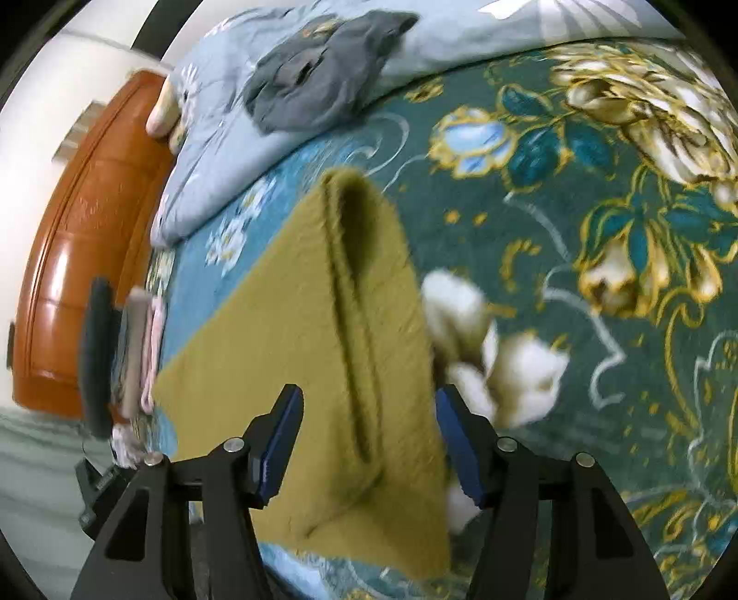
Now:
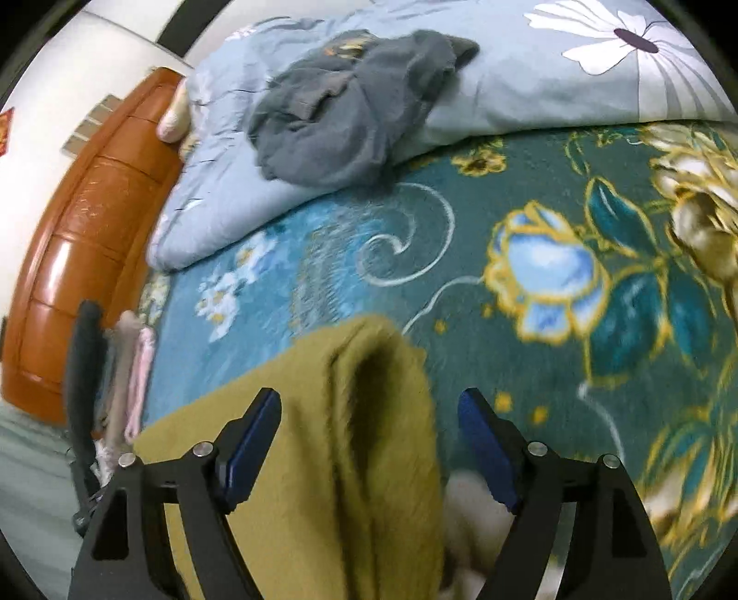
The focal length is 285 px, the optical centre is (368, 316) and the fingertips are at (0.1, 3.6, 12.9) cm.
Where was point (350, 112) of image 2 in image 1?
[327, 73]
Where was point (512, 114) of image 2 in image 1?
[443, 56]
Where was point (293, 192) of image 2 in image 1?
[288, 138]
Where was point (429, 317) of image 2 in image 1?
[395, 184]
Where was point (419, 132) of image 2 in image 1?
[377, 79]
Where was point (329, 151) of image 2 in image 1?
[314, 102]
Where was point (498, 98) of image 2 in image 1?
[432, 47]
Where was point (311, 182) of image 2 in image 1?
[302, 127]
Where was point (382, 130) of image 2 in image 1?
[352, 80]
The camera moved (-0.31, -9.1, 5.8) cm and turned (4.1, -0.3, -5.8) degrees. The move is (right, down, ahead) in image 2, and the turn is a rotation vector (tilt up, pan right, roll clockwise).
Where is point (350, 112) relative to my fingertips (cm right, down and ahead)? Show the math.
Same point in image 1: (327, 73)
Lens distortion: too large to triangulate
Depth: about 19.7 cm
Right of the camera: about -1.5 cm
Down from the camera: about -17.3 cm
Offset = (right, down, depth) - fingertips = (-1.5, -17.3, 19.7) - (0.1, 3.6, 12.9) = (-1.6, -20.9, 6.8) cm
Between the fingers? no
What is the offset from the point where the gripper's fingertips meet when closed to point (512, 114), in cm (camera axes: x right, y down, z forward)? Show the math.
Same point in image 1: (443, 56)
Lens distortion: too large to triangulate
Depth: about 14.9 cm
Right of the camera: about 10.6 cm
Down from the camera: about -14.8 cm
Offset = (right, down, depth) - fingertips = (10.6, -14.8, 14.9) - (0.1, 3.6, 12.9) = (10.5, -18.4, 2.0) cm
Between the fingers? no
